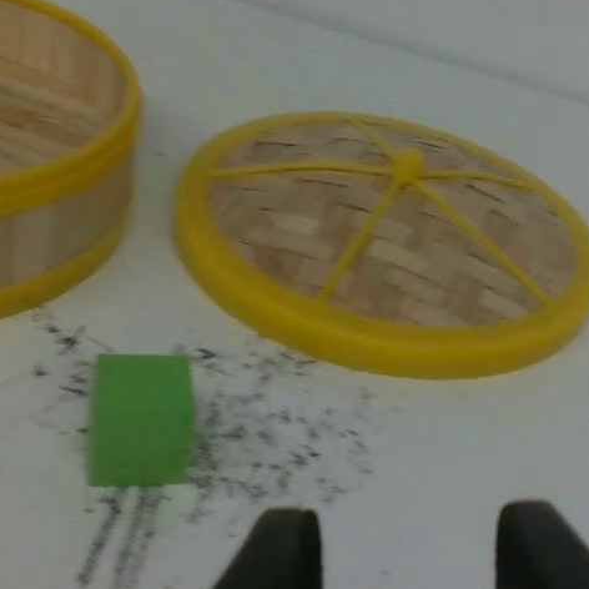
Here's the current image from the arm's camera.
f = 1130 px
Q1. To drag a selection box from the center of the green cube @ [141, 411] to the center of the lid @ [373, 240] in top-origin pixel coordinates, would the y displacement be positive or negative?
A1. Negative

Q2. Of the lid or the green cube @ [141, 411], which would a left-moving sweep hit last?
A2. The green cube

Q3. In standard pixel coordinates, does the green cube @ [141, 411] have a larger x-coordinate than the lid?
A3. No

